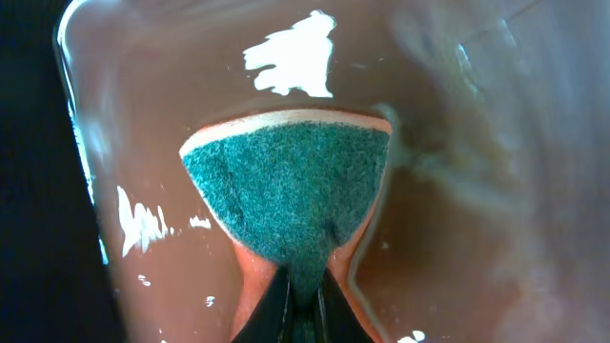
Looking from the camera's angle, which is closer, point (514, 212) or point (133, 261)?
point (514, 212)

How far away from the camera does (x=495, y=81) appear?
93 millimetres

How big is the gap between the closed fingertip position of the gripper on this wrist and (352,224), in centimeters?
2.5

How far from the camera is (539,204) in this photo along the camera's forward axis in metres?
0.096

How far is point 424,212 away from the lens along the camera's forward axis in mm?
108

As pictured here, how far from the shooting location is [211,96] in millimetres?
116

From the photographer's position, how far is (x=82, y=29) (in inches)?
4.13

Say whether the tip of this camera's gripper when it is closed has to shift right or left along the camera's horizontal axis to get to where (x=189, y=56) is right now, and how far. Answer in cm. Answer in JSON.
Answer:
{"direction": "left", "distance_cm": 4.1}

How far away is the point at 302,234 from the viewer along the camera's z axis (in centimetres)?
9.9

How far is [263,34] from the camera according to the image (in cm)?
11.4

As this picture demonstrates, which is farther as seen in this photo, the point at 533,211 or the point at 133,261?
the point at 133,261

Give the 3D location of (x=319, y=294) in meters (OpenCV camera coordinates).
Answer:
(0.004, 0.031, 0.076)

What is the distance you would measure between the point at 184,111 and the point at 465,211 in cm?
10.5

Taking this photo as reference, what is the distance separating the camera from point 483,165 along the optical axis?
9.9cm

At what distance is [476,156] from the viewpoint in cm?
9.9

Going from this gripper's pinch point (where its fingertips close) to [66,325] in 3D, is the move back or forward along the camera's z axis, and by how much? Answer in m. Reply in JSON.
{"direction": "forward", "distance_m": 0.022}

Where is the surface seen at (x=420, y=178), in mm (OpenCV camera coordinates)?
(41, 3, 106)

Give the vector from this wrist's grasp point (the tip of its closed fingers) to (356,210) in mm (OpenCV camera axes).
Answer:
(18, -22, 9)

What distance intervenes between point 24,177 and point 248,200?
8.4 cm

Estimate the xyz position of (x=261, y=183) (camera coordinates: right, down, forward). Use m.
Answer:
(-0.014, 0.004, 0.103)

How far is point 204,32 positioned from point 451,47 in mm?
85

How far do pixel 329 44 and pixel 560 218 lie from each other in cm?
9.4

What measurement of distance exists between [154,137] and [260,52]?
0.050m

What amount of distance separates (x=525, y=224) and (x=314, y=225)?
6.8 centimetres
